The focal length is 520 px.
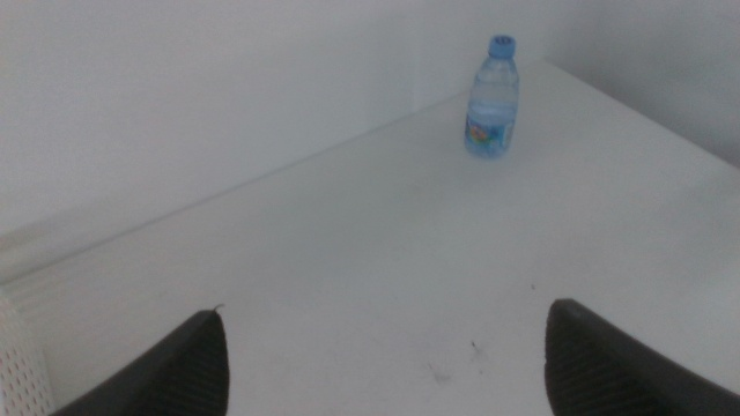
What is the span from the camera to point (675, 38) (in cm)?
85.4

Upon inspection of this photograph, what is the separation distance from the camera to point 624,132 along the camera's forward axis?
75.9cm

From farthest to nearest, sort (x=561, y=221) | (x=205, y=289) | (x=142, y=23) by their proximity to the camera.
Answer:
(x=561, y=221)
(x=205, y=289)
(x=142, y=23)

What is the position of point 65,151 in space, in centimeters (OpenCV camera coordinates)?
(-32.7, -6.2, 55.3)

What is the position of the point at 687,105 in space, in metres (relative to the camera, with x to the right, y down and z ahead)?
(0.524, -0.177, 0.885)

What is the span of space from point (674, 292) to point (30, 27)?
0.682 m

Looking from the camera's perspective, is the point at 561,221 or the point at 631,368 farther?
the point at 561,221

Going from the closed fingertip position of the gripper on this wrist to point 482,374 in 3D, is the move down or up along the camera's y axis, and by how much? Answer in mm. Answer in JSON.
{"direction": "down", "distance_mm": 130}

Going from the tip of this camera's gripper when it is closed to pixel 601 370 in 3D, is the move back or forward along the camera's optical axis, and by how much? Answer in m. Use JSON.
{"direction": "back", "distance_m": 0.025}

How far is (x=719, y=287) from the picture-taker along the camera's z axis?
0.567 metres

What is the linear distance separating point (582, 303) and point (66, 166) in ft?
1.871

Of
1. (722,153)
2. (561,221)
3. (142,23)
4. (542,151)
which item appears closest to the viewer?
(142,23)

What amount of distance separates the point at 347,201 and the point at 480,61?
0.332 m

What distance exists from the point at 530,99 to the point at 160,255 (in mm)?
584

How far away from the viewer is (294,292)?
585 mm

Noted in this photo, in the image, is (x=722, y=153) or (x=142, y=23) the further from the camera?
(x=722, y=153)

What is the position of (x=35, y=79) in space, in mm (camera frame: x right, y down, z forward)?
(-320, -124, 493)

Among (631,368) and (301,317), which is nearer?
(631,368)

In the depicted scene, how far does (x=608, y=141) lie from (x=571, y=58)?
0.918ft

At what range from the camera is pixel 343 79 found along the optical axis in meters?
0.697

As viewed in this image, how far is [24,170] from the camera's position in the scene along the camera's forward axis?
0.541 metres

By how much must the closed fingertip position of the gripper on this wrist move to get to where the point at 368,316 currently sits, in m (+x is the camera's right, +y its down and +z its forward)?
(-0.012, 0.084, 0.441)

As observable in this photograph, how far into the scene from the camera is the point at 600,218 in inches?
25.30

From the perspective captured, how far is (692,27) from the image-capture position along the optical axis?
0.823m

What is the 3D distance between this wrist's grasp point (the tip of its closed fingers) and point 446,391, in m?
0.410

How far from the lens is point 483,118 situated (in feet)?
2.239

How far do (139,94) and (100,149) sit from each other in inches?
3.02
